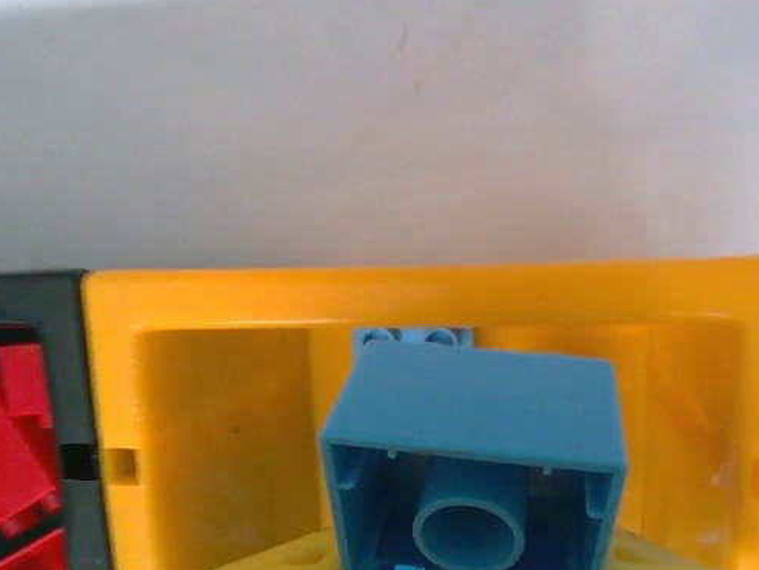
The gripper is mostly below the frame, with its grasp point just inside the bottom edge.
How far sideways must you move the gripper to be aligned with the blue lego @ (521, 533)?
From here, 0.6 centimeters to the right.
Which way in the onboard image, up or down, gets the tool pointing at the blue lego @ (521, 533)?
Head up to aim at the blue lego @ (521, 533).
